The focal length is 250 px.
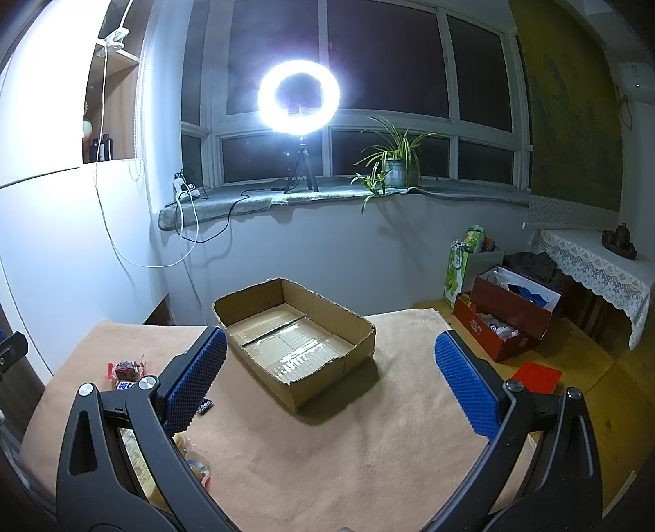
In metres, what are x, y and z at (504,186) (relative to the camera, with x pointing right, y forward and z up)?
(1.391, 1.597, 0.574)

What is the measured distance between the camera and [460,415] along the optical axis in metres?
0.25

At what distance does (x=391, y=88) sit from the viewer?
1.33 m

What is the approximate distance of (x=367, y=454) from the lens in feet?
0.72

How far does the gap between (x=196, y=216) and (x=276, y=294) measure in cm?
45.6

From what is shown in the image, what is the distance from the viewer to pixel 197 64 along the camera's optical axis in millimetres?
1030

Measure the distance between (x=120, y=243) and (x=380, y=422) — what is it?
2.590 ft

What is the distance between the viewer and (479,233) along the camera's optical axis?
0.81m

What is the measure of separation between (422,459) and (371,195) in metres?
0.69

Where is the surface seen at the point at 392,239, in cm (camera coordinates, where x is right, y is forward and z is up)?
(22.2, 86.5, 6.6)

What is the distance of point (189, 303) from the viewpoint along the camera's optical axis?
0.87 meters

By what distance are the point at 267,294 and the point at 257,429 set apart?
297mm

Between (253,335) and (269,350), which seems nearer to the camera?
(269,350)

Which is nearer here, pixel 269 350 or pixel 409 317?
pixel 269 350

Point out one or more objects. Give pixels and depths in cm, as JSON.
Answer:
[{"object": "tan cloth-covered table", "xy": [368, 450], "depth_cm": 22.5}, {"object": "empty cardboard box", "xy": [295, 341], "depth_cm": 41.7}]

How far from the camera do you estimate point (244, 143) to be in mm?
1400

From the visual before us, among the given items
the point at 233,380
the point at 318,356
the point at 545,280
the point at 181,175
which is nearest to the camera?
the point at 233,380

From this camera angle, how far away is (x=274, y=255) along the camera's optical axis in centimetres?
83.9
